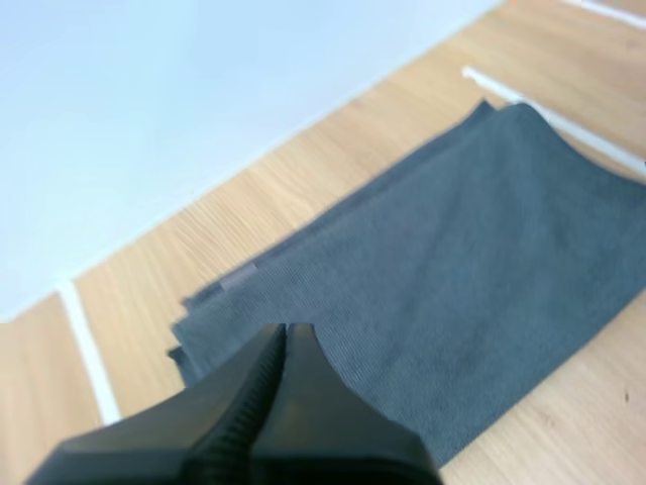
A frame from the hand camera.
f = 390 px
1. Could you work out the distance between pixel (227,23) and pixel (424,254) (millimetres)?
About 231 millimetres.
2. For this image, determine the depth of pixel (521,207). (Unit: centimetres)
It's 30.2 centimetres away.
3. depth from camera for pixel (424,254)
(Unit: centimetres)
Around 30.5 centimetres.
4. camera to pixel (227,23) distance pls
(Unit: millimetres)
Estimated at 295 millimetres.
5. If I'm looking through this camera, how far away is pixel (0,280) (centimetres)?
Maybe 32.5 centimetres.
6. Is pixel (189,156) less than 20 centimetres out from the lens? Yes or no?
No
